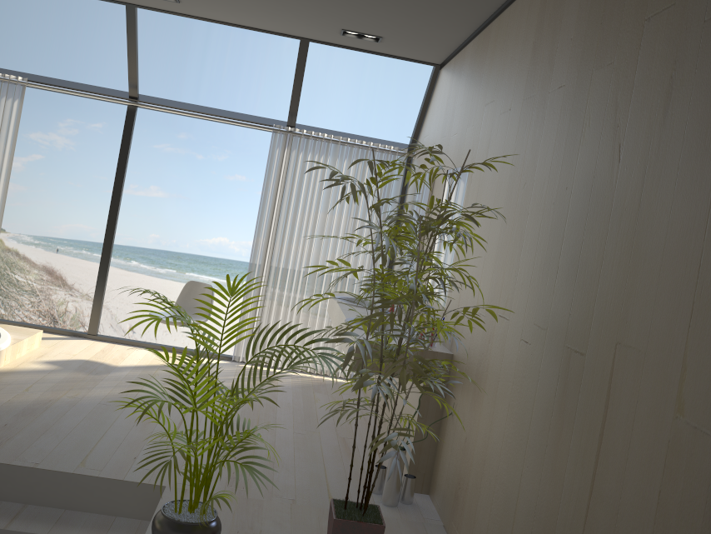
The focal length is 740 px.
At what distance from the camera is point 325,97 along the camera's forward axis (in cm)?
1649

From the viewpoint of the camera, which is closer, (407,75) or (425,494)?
(425,494)

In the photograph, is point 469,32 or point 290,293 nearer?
point 469,32

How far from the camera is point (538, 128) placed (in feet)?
10.5

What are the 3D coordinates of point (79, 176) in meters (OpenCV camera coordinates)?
(-5.90, -1.94, 15.64)

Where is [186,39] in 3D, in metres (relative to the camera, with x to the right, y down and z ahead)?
(-3.76, -5.04, 16.05)

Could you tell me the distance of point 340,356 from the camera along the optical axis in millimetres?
2962

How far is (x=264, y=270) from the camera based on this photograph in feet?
20.9

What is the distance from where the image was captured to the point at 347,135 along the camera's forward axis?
6.49m

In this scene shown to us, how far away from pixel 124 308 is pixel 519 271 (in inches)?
567

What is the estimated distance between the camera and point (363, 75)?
16439 millimetres

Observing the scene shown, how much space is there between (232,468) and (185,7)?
340 centimetres

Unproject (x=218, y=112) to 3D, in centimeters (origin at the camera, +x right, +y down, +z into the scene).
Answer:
(-120, -134, 636)

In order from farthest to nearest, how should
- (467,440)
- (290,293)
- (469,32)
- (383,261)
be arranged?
(290,293) > (469,32) > (467,440) > (383,261)

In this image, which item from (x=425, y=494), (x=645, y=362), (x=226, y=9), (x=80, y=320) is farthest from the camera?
(x=80, y=320)

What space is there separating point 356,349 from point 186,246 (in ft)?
43.0

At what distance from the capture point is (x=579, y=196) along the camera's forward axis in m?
2.64

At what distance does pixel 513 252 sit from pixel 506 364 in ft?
1.65

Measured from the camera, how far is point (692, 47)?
6.58ft

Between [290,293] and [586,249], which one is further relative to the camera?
[290,293]

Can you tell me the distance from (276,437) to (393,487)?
1.05 m

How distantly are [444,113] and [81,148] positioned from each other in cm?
1218

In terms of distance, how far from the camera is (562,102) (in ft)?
9.70
